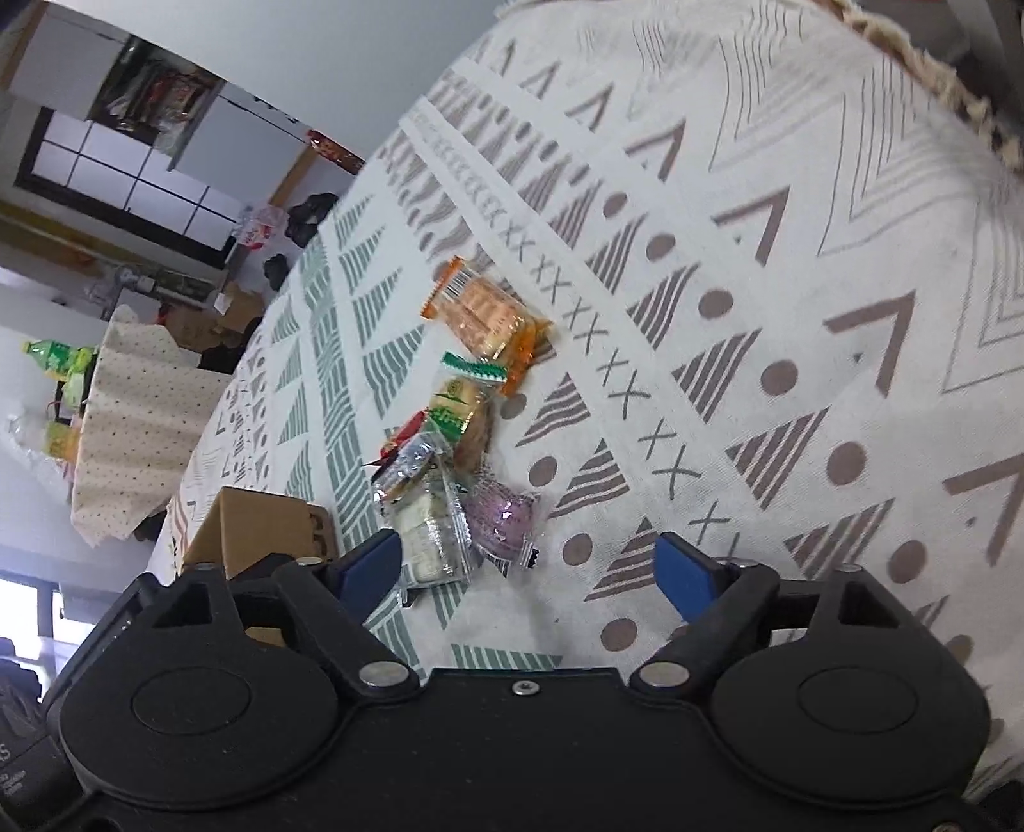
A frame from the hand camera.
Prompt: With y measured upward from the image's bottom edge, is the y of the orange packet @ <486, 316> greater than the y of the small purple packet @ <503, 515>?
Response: Yes.

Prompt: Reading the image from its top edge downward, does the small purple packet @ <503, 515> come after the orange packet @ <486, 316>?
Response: Yes.

